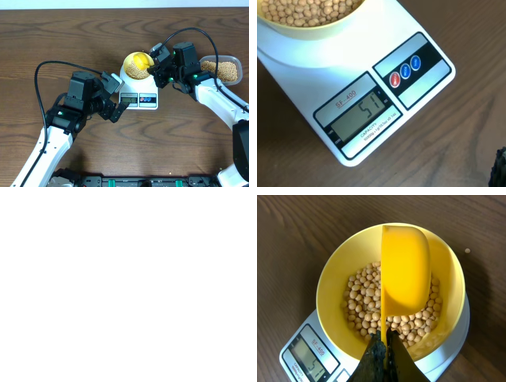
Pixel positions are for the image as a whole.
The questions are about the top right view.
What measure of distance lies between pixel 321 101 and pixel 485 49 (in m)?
0.199

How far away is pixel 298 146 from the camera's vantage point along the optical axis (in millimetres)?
245

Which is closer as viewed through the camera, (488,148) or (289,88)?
(289,88)

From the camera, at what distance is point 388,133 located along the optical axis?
0.812ft

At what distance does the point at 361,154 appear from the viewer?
238mm

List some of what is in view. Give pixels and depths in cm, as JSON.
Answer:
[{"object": "scale", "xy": [321, 67], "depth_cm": 24.2}]

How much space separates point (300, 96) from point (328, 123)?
0.118 ft

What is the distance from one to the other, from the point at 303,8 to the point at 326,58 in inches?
1.93

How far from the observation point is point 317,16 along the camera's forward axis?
0.743ft

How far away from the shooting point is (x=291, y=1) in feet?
0.750

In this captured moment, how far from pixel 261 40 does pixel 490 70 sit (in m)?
0.246

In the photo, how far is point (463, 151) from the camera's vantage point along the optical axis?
267 mm

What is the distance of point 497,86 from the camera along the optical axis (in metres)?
0.293

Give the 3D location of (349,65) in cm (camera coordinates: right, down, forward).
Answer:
(-3.1, -2.7, 25.1)

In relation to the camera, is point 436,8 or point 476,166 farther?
point 436,8

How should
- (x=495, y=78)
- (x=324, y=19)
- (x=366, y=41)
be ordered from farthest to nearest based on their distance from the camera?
1. (x=495, y=78)
2. (x=366, y=41)
3. (x=324, y=19)

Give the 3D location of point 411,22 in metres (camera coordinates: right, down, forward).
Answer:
(0.032, -0.076, 0.275)

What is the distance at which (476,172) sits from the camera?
0.264 meters
